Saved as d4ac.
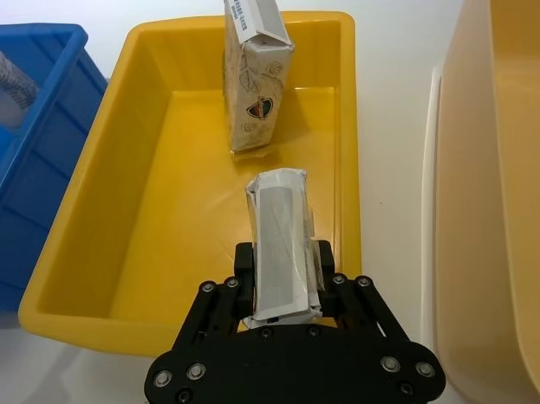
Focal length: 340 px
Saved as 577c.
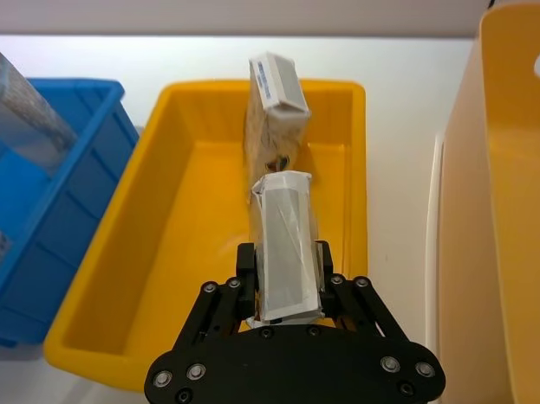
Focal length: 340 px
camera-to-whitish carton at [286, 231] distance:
15.7cm
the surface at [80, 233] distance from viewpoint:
29.0cm
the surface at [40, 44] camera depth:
50.5cm
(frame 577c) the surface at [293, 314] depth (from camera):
14.3cm
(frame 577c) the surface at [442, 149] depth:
32.9cm
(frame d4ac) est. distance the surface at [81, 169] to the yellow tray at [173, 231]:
7.9cm
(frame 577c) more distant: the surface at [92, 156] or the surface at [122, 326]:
The surface at [92, 156]
